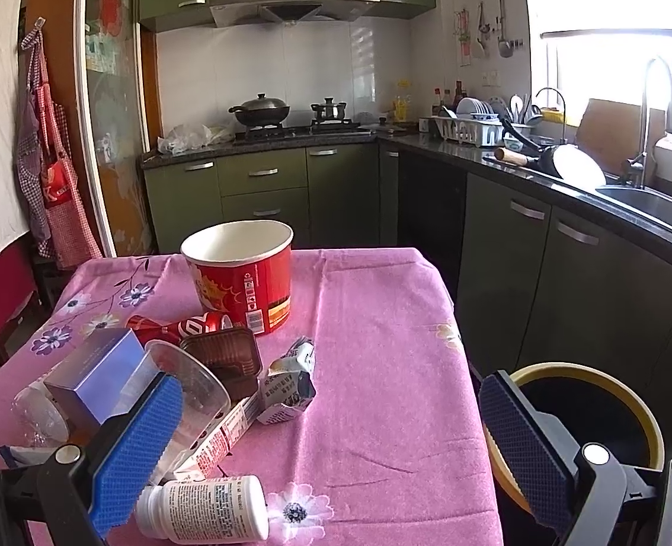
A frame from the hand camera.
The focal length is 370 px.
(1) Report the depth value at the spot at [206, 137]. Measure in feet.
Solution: 6
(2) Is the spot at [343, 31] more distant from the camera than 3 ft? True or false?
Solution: True
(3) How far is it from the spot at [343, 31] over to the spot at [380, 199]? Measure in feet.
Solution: 4
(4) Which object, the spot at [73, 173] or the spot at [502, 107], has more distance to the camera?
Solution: spot at [502, 107]
